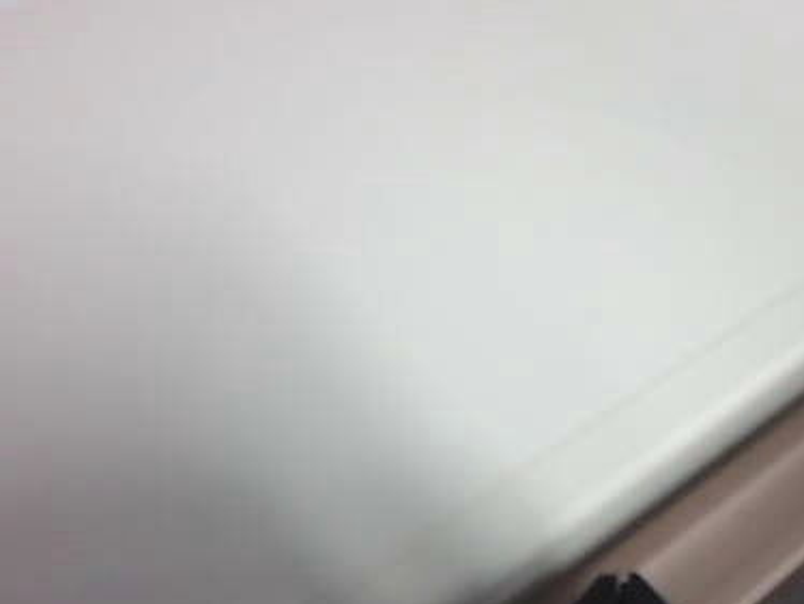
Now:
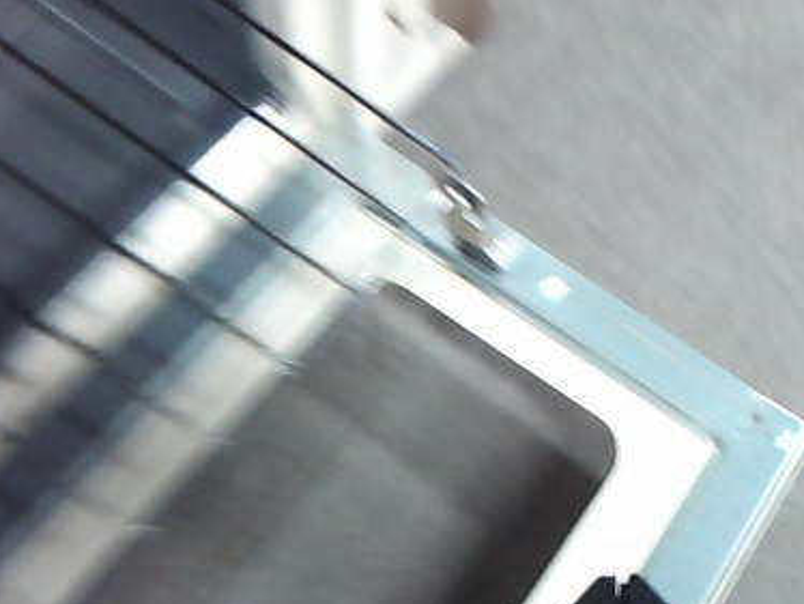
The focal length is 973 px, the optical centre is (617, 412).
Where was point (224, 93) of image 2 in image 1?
hidden
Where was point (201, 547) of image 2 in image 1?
out of view
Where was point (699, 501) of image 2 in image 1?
out of view
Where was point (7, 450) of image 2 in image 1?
out of view
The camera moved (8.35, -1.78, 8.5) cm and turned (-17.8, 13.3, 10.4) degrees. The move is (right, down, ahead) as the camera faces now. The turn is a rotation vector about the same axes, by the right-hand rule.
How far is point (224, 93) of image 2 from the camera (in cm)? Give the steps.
Same point in image 1: hidden, so can't triangulate
Depth: about 28.7 cm
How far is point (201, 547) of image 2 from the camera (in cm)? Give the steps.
Same point in image 1: out of view, so can't triangulate
Depth: about 27.6 cm
